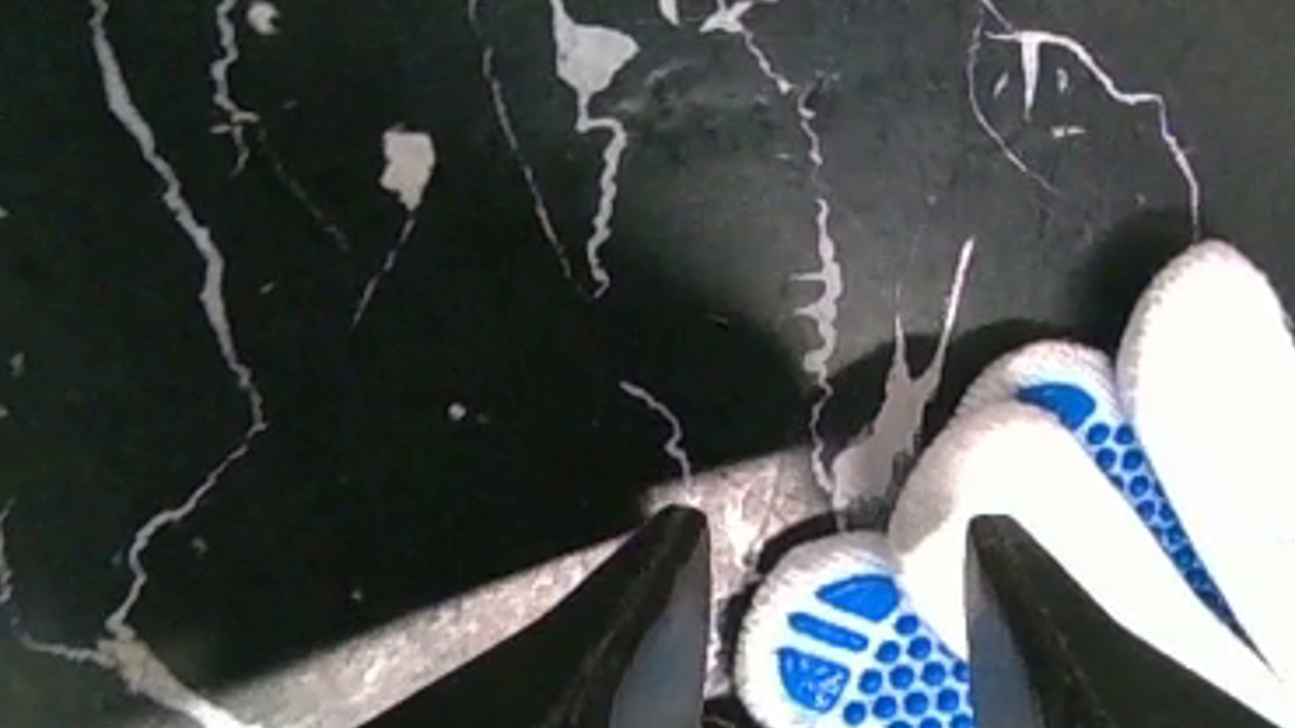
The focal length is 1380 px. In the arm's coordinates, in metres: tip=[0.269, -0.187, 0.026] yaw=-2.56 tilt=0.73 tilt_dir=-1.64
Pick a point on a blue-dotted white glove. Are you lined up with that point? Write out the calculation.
Blue-dotted white glove: at (1289, 572)
Where the gripper would land, going straight down: (774, 495)
Gap right in the picture: about 0.065 m
Gap up in the picture: about -0.016 m
Picture right, in the arm's axes = (cos(yaw), sin(yaw)) = (cos(-2.56), sin(-2.56)) = (-0.836, -0.549)
Picture up, in the arm's axes = (-sin(yaw), cos(yaw)) = (0.549, -0.836)
Move = gap right * picture right + gap up * picture up = 0.065 * (-0.836, -0.549) + (-0.016) * (0.549, -0.836) = (-0.063, -0.022) m
Target = tip + move = (0.269, -0.187) + (-0.063, -0.022) = (0.206, -0.209) m
Distance to move = sqrt((-0.063)^2 + (-0.022)^2) = 0.067 m
Lined up (within 0.02 m)? 0.067 >= 0.02, so no
